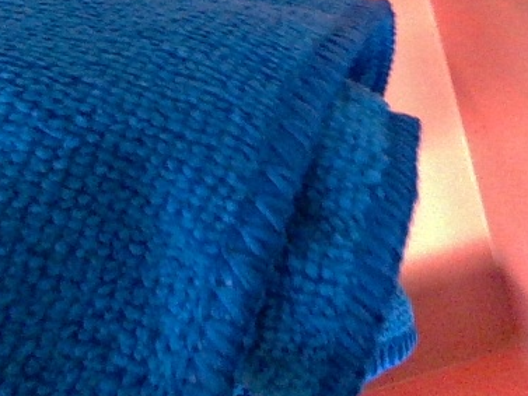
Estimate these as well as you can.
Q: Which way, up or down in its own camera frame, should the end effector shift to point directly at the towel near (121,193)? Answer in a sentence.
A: Shift up.
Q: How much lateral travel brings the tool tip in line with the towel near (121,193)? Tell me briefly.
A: Maybe 1.1 inches to the left.
